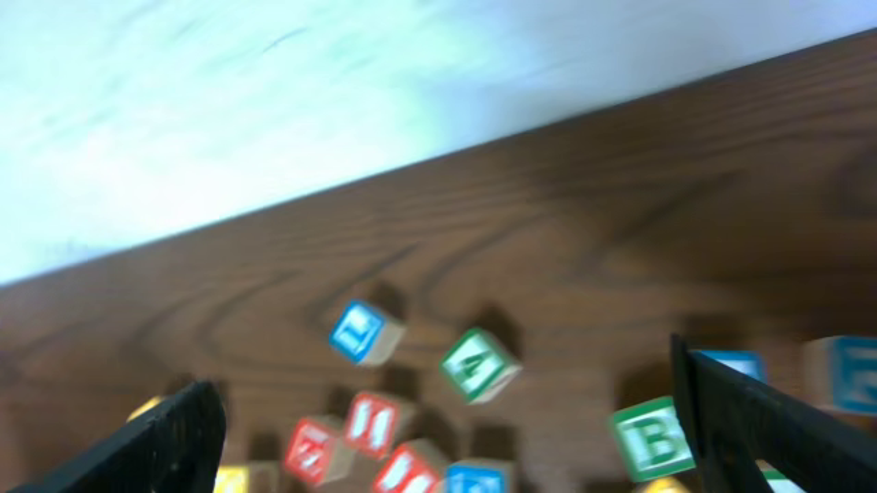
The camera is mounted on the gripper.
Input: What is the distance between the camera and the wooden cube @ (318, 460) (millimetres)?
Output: Roughly 266 mm.
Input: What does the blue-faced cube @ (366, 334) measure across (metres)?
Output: I'd estimate 0.042 m.
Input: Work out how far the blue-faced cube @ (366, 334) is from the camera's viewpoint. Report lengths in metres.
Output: Its depth is about 0.280 m.
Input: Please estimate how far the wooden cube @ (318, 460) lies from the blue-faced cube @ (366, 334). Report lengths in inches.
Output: ~3.1 in
